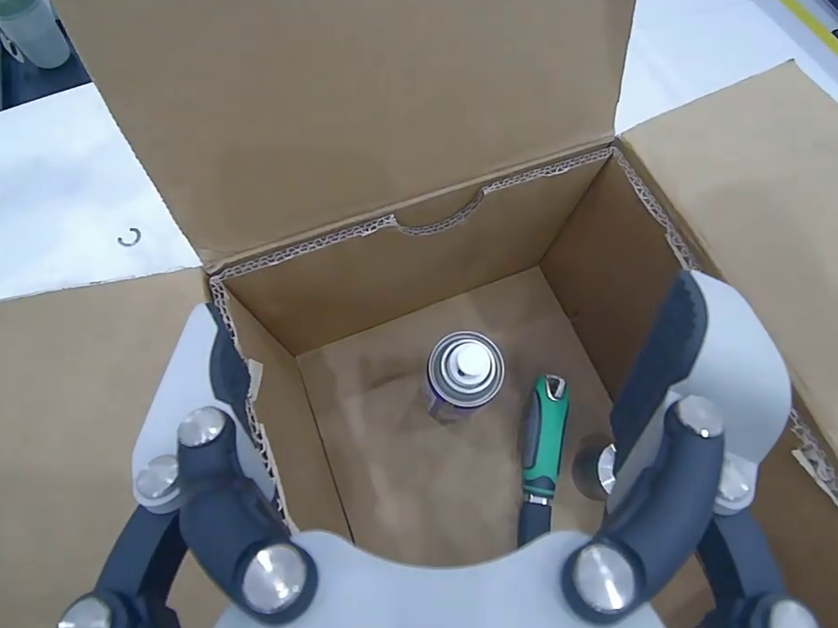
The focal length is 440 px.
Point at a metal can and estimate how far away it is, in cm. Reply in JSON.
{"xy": [463, 369], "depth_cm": 23.5}
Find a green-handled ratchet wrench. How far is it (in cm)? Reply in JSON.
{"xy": [545, 419], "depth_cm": 31.4}
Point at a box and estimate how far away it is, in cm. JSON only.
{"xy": [370, 104], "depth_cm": 18.6}
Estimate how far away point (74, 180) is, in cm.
39.2
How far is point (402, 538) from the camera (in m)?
0.30
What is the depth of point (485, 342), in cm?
24.8
